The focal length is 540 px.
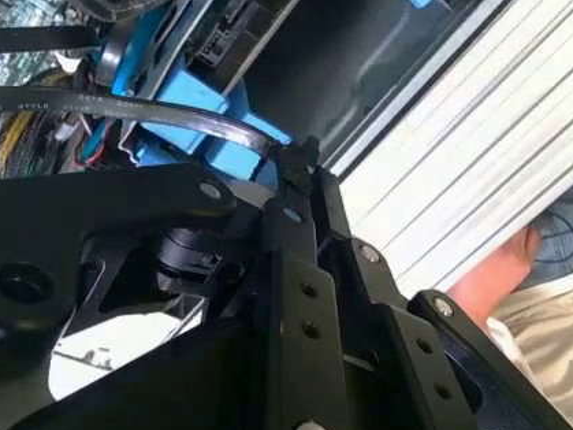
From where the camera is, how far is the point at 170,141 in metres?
0.200

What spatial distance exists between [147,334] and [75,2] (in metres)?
0.149

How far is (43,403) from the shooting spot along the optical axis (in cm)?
6.7

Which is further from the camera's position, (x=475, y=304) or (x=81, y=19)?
(x=475, y=304)

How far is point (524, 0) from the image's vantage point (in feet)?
1.161

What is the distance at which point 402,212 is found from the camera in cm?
45.0

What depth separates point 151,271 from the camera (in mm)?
104

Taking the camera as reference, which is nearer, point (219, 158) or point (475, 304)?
point (219, 158)

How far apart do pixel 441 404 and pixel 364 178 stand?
35.1cm

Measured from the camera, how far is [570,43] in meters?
0.378

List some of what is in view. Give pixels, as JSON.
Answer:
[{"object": "blue carrier", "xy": [192, 99]}]

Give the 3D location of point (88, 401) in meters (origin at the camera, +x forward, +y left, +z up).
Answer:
(0.065, 0.024, -0.022)

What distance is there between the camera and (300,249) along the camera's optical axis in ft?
0.359

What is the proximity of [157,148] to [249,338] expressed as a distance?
0.420ft

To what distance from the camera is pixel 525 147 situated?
0.428 m

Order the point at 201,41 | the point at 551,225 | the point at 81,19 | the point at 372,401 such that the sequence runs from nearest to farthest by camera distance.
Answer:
1. the point at 372,401
2. the point at 201,41
3. the point at 81,19
4. the point at 551,225

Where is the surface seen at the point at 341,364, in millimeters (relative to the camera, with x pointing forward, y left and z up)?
(80, -8, -22)

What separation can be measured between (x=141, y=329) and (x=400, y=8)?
0.178 m
